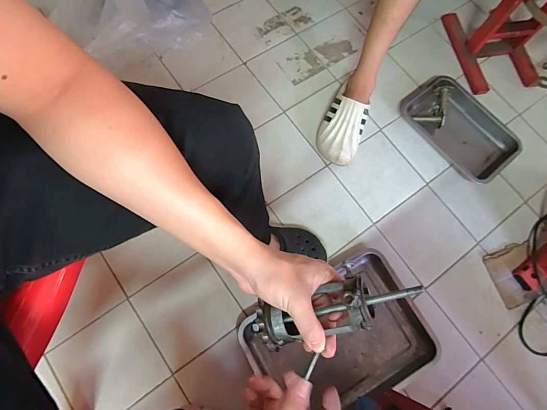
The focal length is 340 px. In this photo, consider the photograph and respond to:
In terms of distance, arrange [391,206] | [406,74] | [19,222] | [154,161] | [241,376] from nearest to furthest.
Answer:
1. [154,161]
2. [19,222]
3. [241,376]
4. [391,206]
5. [406,74]

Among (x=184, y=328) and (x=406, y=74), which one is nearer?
(x=184, y=328)

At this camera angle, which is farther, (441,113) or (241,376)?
(441,113)

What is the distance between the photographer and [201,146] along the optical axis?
0.355 meters

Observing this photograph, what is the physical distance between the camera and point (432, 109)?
37.62 inches

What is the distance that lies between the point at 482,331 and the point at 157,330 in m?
0.749

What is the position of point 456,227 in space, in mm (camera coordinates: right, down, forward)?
(470, 57, 863)

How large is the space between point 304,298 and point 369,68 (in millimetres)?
689

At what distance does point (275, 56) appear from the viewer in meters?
0.991

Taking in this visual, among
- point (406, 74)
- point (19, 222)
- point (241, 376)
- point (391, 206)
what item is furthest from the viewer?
point (406, 74)

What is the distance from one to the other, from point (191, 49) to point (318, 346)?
0.920 m

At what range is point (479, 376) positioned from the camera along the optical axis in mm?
761

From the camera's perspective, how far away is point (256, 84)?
3.183 feet

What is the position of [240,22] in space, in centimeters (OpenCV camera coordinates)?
(-10.1, -55.0, 101.6)

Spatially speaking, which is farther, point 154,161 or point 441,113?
point 441,113

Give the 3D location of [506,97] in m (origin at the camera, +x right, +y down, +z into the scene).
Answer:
(0.676, -0.312, 0.975)

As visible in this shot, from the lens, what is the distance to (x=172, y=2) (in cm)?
91.5

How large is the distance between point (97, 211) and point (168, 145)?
0.108 m

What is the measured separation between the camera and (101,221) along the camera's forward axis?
0.353m

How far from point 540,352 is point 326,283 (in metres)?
0.752

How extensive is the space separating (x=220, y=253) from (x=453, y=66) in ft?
3.304

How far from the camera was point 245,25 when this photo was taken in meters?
1.014

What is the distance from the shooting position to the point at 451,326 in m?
0.788
